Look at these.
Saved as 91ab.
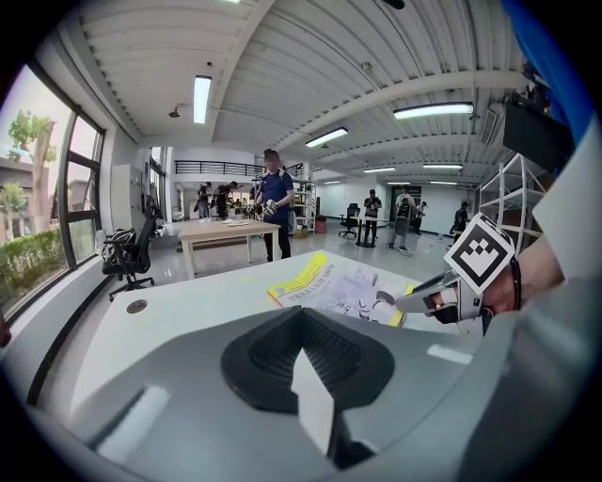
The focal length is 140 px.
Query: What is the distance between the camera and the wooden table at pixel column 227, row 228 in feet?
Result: 4.3 feet
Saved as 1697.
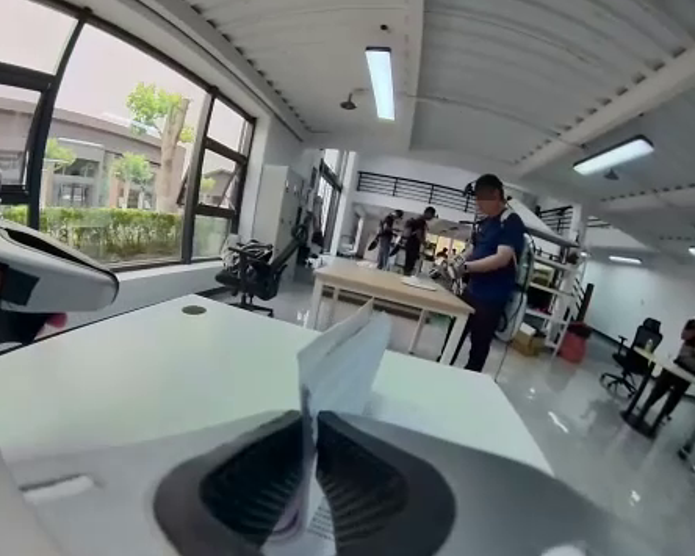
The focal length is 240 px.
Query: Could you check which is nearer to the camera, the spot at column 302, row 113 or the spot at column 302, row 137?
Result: the spot at column 302, row 113
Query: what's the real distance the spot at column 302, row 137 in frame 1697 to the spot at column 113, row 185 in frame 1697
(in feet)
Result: 10.4 feet
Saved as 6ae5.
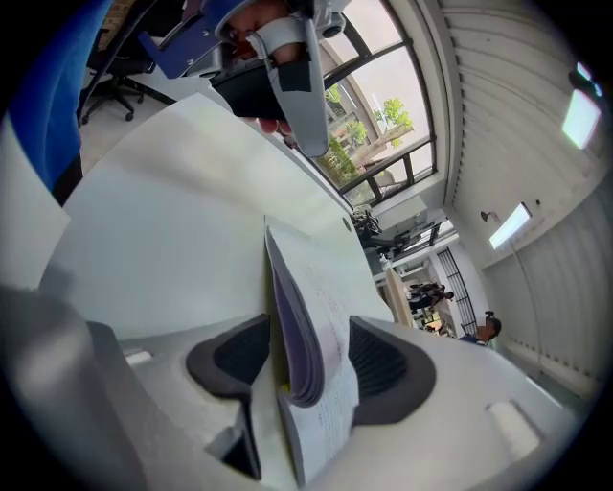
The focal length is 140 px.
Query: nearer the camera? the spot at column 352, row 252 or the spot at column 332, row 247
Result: the spot at column 332, row 247
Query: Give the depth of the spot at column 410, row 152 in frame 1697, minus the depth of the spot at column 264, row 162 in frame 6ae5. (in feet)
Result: 11.6 feet
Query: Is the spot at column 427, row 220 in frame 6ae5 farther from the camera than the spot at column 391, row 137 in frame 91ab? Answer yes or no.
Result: yes
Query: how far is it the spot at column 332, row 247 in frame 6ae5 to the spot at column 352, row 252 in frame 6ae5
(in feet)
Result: 0.4 feet
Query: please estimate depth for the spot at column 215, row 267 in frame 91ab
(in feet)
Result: 6.8 feet
